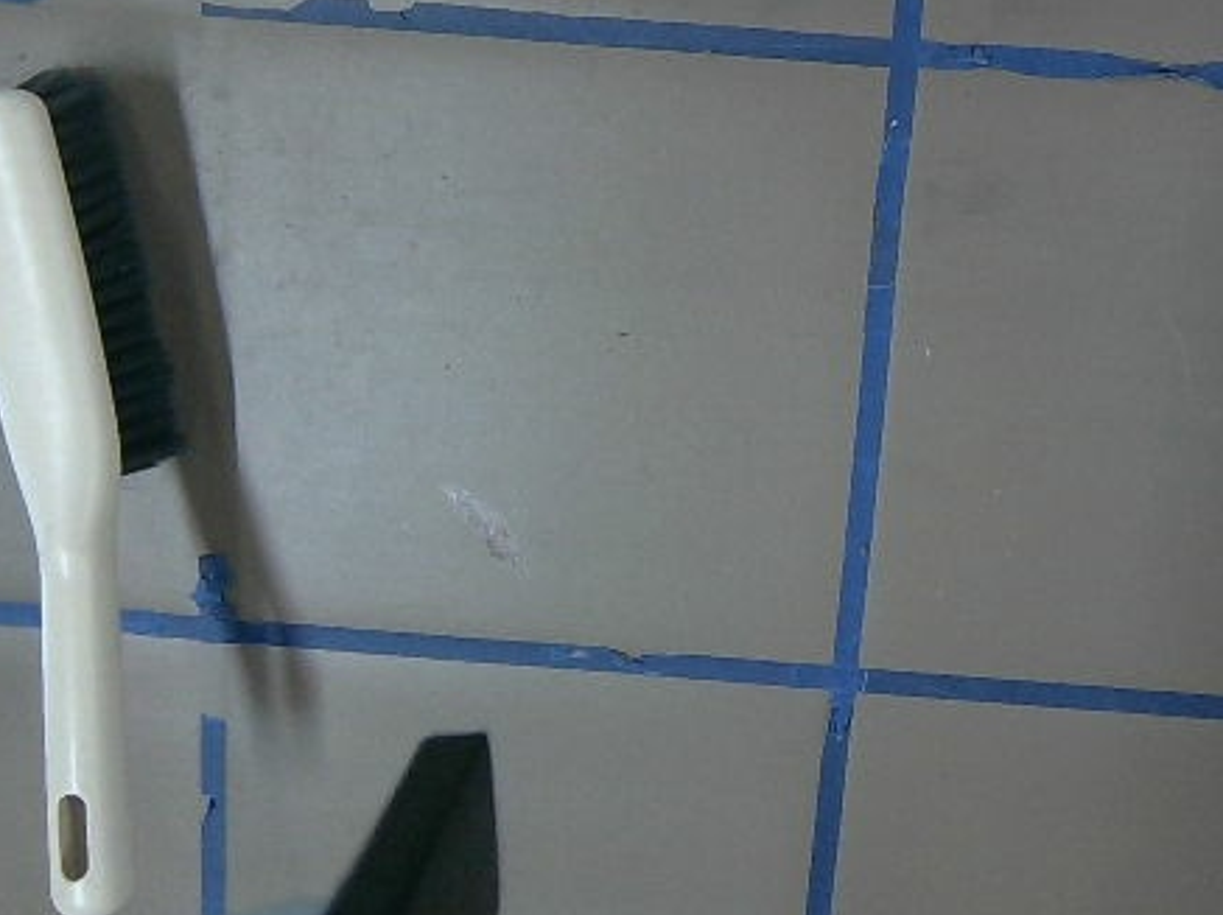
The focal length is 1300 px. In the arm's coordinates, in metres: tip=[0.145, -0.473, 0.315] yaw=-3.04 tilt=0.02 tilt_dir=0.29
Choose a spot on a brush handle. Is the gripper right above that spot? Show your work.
Brush handle: pixel (79, 580)
Going straight down, the gripper lands at: (833, 345)
Gap right in the picture: about -0.255 m
Gap up in the picture: about -0.066 m
Picture right, in the arm's axes = (cos(yaw), sin(yaw)) = (cos(-3.04), sin(-3.04)) = (-0.995, -0.101)
Picture up, in the arm's axes = (-sin(yaw), cos(yaw)) = (0.101, -0.995)
Move = gap right * picture right + gap up * picture up = -0.255 * (-0.995, -0.101) + (-0.066) * (0.101, -0.995) = (0.247, 0.091) m
Goal = tip + move = (0.145, -0.473) + (0.247, 0.091) = (0.392, -0.382) m
Length of the move = sqrt(0.247^2 + 0.091^2) = 0.263 m
Lined up (within 0.02 m)? 0.263 >= 0.02, so no
